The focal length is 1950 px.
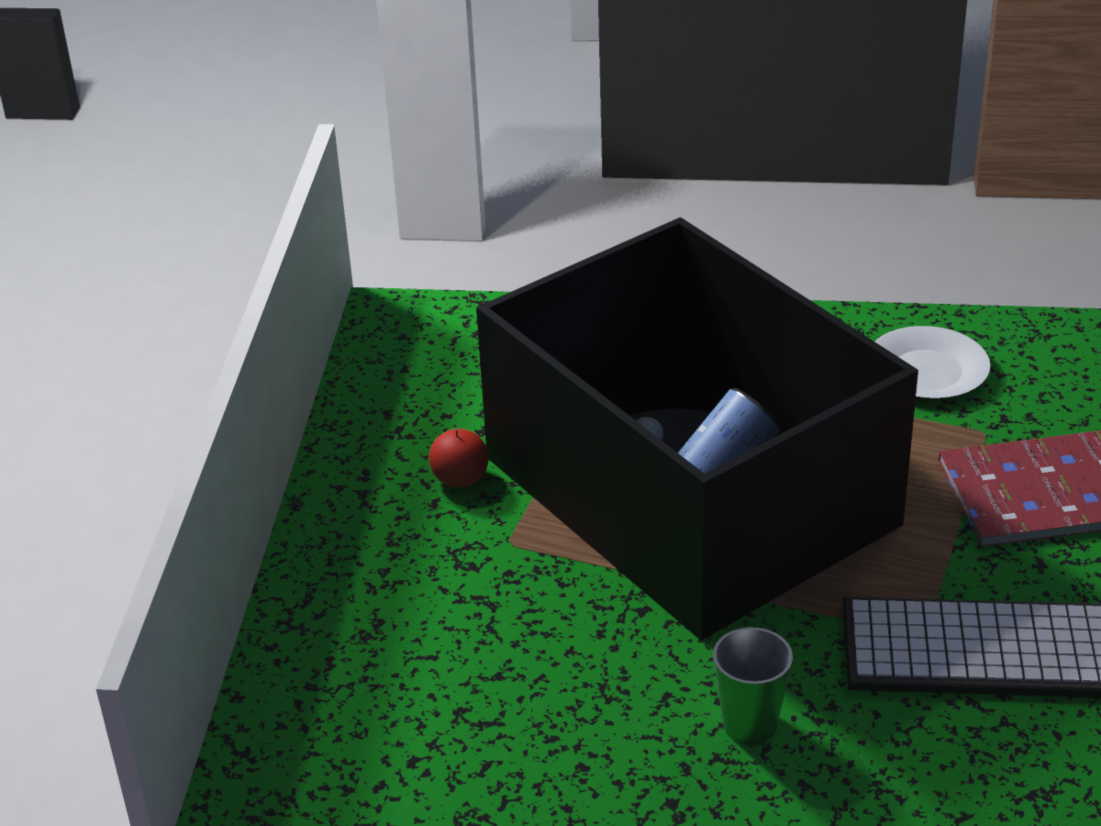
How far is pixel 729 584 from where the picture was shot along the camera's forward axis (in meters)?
2.071

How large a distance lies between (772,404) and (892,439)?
23.2 centimetres

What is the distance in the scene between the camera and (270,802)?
1.934 m

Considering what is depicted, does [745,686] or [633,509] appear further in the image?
[633,509]

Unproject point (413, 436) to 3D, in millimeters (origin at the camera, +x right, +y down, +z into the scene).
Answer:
(-168, 29, 2389)

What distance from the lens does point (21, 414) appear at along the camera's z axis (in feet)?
11.995

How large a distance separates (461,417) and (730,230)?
1766 millimetres

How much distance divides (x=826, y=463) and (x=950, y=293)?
188.0cm

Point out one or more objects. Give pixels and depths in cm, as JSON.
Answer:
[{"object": "can", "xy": [729, 431], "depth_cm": 221.5}, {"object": "keyboard", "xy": [973, 646], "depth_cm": 204.5}]

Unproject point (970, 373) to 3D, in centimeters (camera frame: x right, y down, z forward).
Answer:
(52.3, -4.9, 243.3)

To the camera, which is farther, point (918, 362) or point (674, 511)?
point (918, 362)

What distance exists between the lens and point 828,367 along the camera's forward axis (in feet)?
7.244

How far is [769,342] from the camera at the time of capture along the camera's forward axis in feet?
7.494

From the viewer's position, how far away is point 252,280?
398.7cm

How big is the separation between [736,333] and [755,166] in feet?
6.319

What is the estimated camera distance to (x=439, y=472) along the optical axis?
2279 mm

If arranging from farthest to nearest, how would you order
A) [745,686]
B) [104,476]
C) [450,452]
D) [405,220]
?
[405,220]
[104,476]
[450,452]
[745,686]

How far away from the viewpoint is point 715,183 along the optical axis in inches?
166.25
